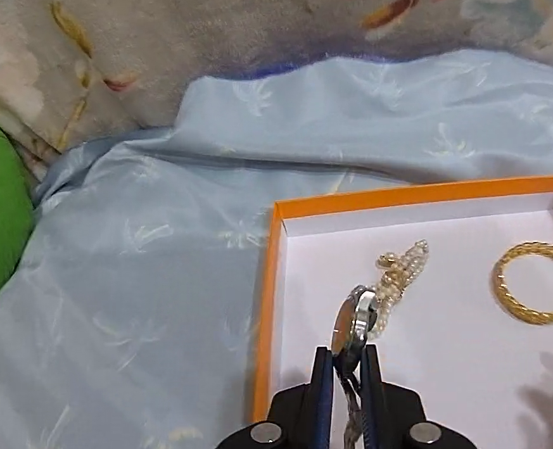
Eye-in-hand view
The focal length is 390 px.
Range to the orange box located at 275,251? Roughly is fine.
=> 23 centimeters
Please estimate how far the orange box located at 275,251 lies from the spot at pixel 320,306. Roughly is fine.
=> 4 centimeters
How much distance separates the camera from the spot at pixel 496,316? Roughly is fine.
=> 18 centimeters
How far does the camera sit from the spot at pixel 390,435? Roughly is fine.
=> 7 centimeters
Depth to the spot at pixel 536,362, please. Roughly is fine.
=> 16 centimeters
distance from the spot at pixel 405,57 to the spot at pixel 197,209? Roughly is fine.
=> 23 centimeters
